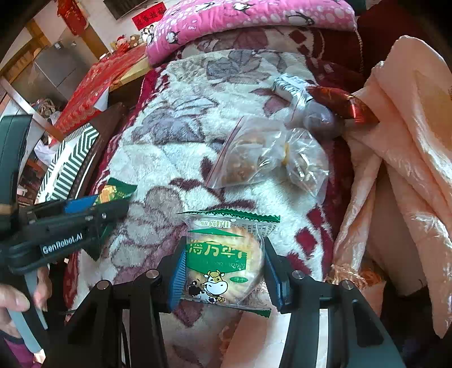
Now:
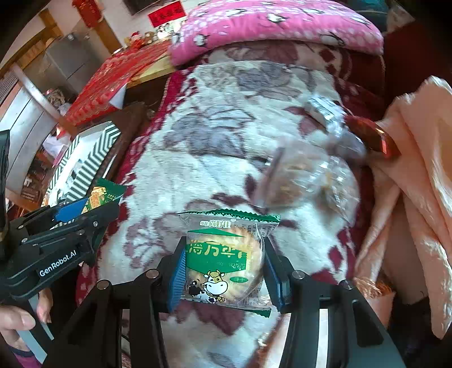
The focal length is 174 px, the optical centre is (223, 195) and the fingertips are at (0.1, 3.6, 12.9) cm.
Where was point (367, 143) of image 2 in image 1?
[336, 111]
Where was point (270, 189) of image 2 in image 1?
[222, 168]
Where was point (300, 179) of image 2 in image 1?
[251, 153]
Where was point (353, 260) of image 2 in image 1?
[330, 243]
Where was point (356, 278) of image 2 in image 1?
[335, 265]
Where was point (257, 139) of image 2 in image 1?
[216, 122]
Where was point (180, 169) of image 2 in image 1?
[144, 159]
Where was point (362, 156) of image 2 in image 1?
[329, 124]
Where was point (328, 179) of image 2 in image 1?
[287, 151]
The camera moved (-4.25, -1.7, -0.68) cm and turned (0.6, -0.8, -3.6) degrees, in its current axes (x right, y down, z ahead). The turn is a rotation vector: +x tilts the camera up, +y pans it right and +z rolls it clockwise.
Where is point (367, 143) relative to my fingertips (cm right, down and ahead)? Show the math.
In image 1: (336, 111)
Lens distortion: too large to triangulate
Estimated depth ~ 13.5 cm
Right of the camera ~ 15.9 cm
Down from the camera ~ -5.7 cm
From the fingertips = (right, down, depth) - fingertips = (15.9, -5.7, 13.5) - (0.1, 3.6, 12.9) = (15.8, -9.3, 0.6) cm
If I closed now, would that point be between the fingertips? no
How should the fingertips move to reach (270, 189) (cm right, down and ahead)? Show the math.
In image 1: (222, 168)
Lens distortion: small
With the camera's turn undone = (222, 168) rotated by (-0.6, 0.8, 3.6) degrees = (226, 170)
Shift in x = 226 - 270 = -44 px
Pixels from centre = 226 - 223 = 3 px
Depth = (focal length * move right - pixels from centre * move ahead) / shift = (174 * (-4.25) - 3 * (-0.68)) / (-44) = (-739.5 - (-2.04)) / (-44) = -737.46 / (-44) = 16.8 cm
Right of the camera ~ 4.7 cm
Down from the camera ~ -0.6 cm
From the fingertips = (right, down, depth) - fingertips = (4.7, -0.6, 16.8) - (0.1, 3.6, 12.9) = (4.6, -4.2, 3.9) cm
If I closed now, would that point be between the fingertips? no
